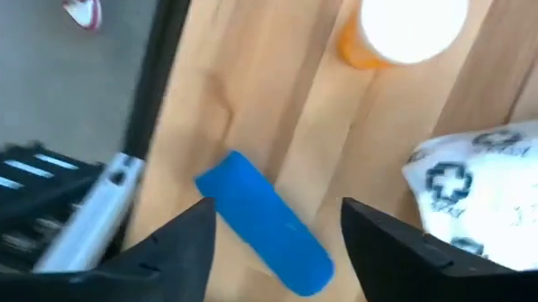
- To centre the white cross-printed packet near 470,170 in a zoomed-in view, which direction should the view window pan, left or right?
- right
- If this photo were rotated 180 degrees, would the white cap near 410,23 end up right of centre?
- no
